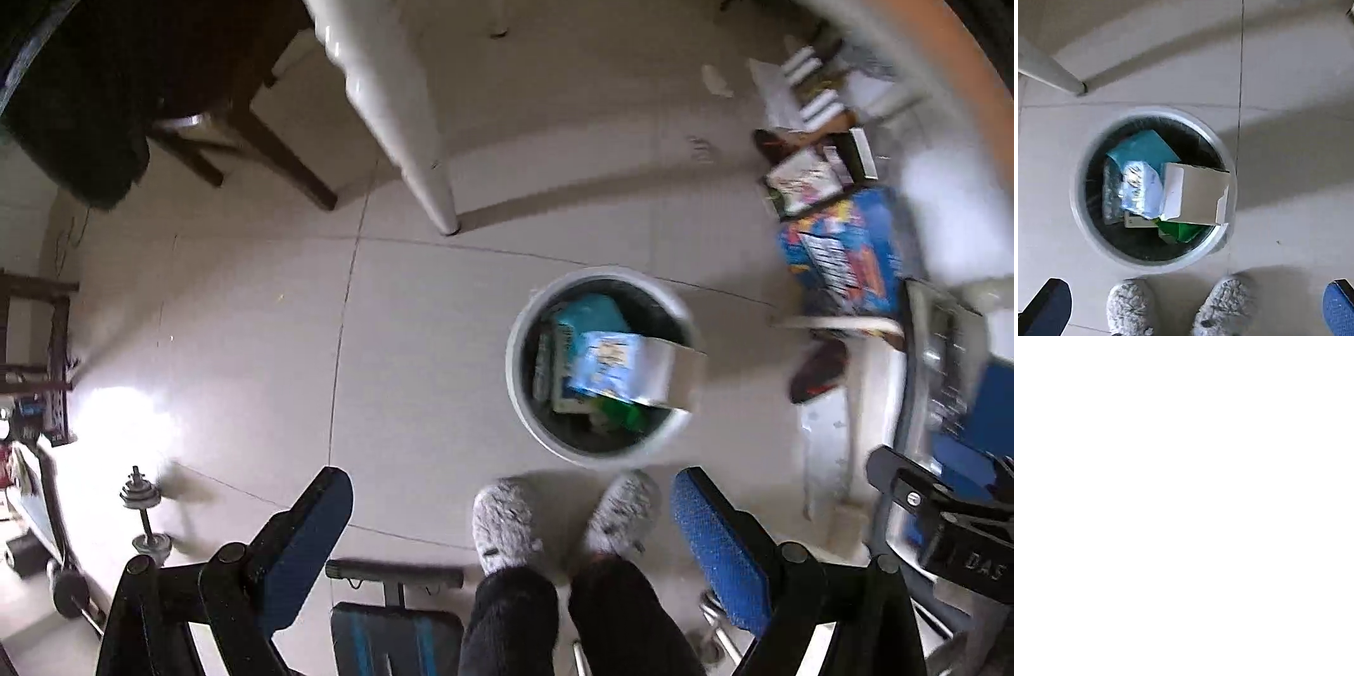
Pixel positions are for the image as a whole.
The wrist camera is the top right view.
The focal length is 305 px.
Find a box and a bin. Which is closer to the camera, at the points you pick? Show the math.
Box: at (1197, 193), depth ≈ 39.4 cm
Bin: at (1088, 228), depth ≈ 45.0 cm
Comparison: 39.4 < 45.0
Closer to the camera: box
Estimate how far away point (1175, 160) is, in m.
0.47
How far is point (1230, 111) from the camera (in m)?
0.69
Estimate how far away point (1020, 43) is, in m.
0.41
